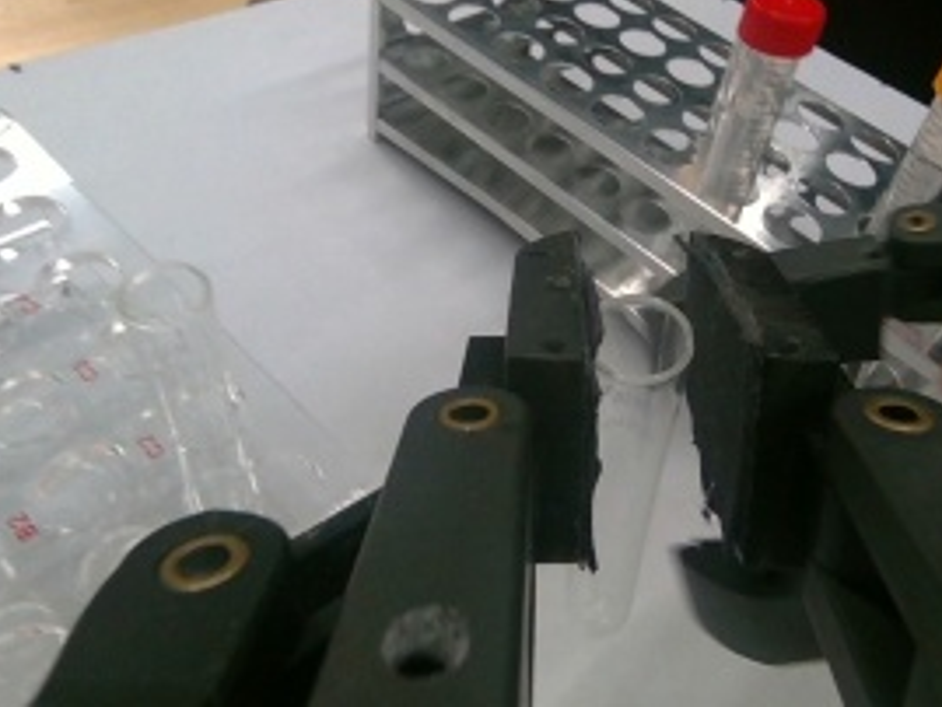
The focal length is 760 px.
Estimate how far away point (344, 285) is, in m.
0.28
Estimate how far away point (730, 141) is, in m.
0.23
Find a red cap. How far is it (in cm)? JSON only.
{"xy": [782, 29], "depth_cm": 19.5}
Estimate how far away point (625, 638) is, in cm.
21.2
